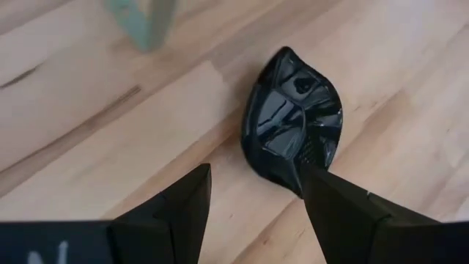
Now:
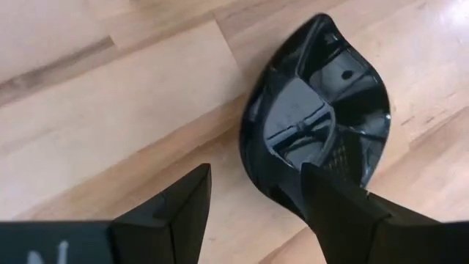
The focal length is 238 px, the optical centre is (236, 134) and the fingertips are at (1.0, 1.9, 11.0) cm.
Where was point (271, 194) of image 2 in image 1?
[269, 176]
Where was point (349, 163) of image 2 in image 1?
[315, 150]
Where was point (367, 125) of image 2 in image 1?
[325, 121]
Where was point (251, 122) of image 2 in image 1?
[247, 127]
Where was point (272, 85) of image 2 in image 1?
[259, 96]
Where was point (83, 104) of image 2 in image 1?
[126, 135]
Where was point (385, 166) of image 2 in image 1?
[344, 147]
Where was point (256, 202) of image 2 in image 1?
[256, 185]
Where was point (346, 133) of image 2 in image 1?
[311, 127]
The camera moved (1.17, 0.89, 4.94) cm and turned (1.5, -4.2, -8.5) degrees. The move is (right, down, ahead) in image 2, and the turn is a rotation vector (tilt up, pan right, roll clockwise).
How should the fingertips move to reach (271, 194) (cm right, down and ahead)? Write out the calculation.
Same point in image 1: (269, 176)
Lens distortion: small
With the camera's turn undone = (269, 176) rotated by (-1.5, 4.2, 8.5) degrees = (280, 189)
Parallax in x = 280 − 271 = 9 px, too small to triangulate
Depth ≈ 12.1 cm
Right of the camera = (x − centre x) × depth ÷ focal length = (271 − 236) × 12.1 ÷ 238 = 1.8 cm
Down from the camera = (y − centre y) × depth ÷ focal length = (194 − 134) × 12.1 ÷ 238 = 3.1 cm
From the fingertips = (right, down, depth) − fingertips = (1.8, 3.1, 12.1) − (1.0, 1.9, 11.0) = (0.8, 1.2, 1.1) cm
Between the fingers? maybe
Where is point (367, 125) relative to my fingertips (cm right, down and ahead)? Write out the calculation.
Same point in image 1: (325, 121)
Lens distortion: small
With the camera's turn undone = (325, 121) rotated by (-1.5, 4.2, 8.5) degrees = (346, 142)
Parallax in x = 346 − 367 = -21 px
Pixels from centre = 346 − 236 = 110 px
Depth = (focal length × move right − pixels from centre × move ahead) ÷ parallax = (238 × 1.17 − 110 × 4.94) ÷ (-21) = (278.46 − 543.4) ÷ (-21) = -264.94 ÷ (-21) = 12.6 cm
Right of the camera = (x − centre x) × depth ÷ focal length = (367 − 236) × 12.6 ÷ 238 = 6.9 cm
Down from the camera = (y − centre y) × depth ÷ focal length = (125 − 134) × 12.6 ÷ 238 = -0.5 cm
From the fingertips = (right, down, depth) − fingertips = (6.9, -0.5, 12.6) − (1.0, 1.9, 11.0) = (5.9, -2.4, 1.6) cm
Between the fingers? no
